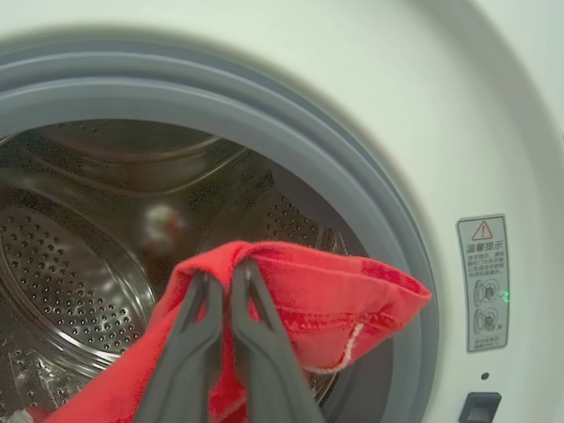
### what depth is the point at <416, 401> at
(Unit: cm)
22.8

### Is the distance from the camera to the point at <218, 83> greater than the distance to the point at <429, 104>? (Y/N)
N

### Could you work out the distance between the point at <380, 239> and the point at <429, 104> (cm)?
6.4

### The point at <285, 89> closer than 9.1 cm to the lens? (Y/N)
N

